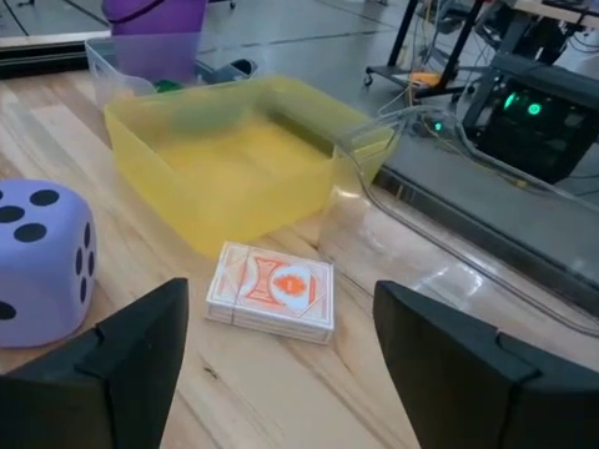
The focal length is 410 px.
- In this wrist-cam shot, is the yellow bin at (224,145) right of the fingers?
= no
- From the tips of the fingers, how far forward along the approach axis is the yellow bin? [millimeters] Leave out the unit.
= 403
